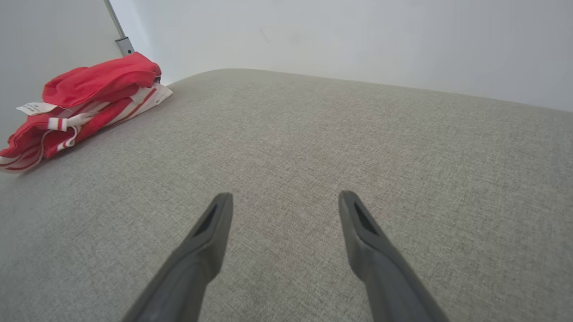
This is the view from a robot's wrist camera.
Would the spot at pixel column 399, row 314 be more than 10 centimeters from the camera in this shot?
no
From the camera's point of view, is the spot at pixel column 15, row 156 or the spot at pixel column 240, row 210 farther away?
the spot at pixel column 15, row 156
Tell me the distance between the spot at pixel column 15, row 156 and the spot at pixel column 96, row 183. In centimeters, please.
11.1 centimeters
What's the depth of the spot at pixel column 96, row 183 in this frame, in centimeters?
26.2 centimeters
How far into the scene is the spot at pixel column 497, row 289, counting from the camera, in centimeters?
10.2 centimeters
camera to the spot at pixel column 483, row 157 distance pls
In centimeters, please.
17.3 centimeters
Compute the norm of the vector from the spot at pixel column 240, row 210 to the spot at pixel column 355, row 61. In centimeters, please.
44.2 centimeters
